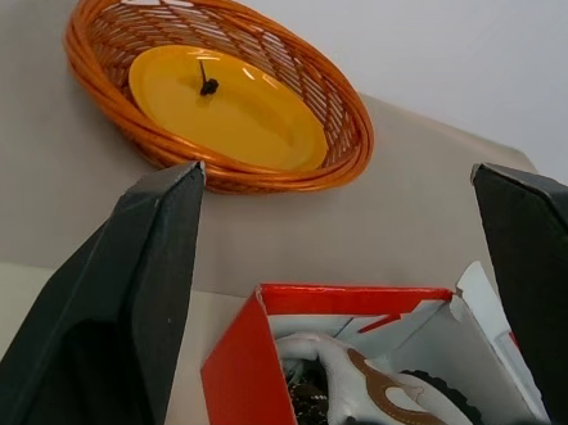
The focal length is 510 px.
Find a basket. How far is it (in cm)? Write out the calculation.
Position in the image: (122, 19)
Opposite edges: (68, 25), (368, 161)
Apparent span = √((368 - 68)² + (161 - 25)²) = 329 px
Real span ≈ 26.4 cm
Distance from the camera = focal length × real span / apparent span = 510 × 26.4 / 329 = 40.9 cm
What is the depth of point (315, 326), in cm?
29.1
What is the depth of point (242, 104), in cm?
49.3
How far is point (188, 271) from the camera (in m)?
0.090
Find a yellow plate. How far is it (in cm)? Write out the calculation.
Position in the image: (256, 122)
Opposite edges: (133, 65), (327, 147)
Apparent span = √((327 - 133)² + (147 - 65)²) = 211 px
Real span ≈ 18.8 cm
Distance from the camera = focal length × real span / apparent span = 510 × 18.8 / 211 = 45.4 cm
